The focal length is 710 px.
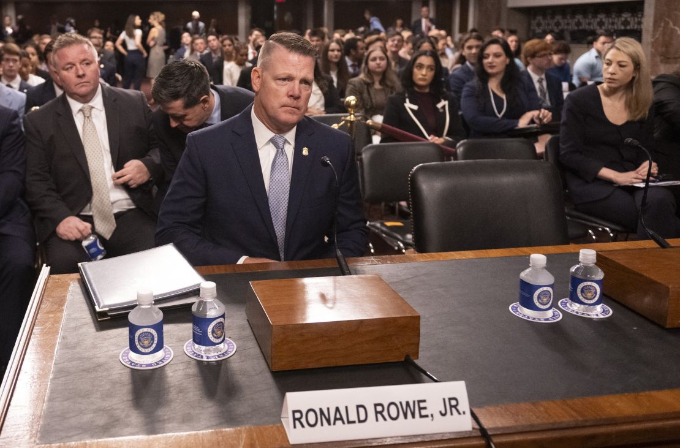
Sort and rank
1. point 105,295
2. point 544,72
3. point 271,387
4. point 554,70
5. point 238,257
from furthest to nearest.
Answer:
point 554,70
point 544,72
point 238,257
point 105,295
point 271,387

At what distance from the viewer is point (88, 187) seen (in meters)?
3.06

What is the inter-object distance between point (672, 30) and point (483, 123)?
3684 mm

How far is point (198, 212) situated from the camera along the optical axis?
85.4 inches

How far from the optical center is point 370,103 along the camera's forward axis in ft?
17.3

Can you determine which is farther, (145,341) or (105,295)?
(105,295)

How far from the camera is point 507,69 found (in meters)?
4.75

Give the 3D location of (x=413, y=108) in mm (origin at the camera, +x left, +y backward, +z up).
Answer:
(-479, -4586, 747)

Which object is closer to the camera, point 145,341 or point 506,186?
point 145,341

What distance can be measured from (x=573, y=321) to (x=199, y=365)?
76 cm

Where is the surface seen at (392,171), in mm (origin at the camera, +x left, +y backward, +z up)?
(-247, -3334, 248)

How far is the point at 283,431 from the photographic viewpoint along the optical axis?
101cm

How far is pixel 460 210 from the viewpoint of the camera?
221 centimetres

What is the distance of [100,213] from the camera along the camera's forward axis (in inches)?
121

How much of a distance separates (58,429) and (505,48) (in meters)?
4.19

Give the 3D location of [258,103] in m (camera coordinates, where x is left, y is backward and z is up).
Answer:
(0.25, -2.16, 0.37)

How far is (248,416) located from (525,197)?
57.7 inches

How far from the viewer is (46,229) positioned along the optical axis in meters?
2.96

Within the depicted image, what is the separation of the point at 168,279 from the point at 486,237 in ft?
3.55

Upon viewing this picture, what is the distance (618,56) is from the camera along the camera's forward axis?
11.7ft

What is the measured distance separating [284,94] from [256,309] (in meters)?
0.92

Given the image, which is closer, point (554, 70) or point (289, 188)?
point (289, 188)

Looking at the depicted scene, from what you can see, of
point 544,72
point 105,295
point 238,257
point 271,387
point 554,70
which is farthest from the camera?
point 554,70
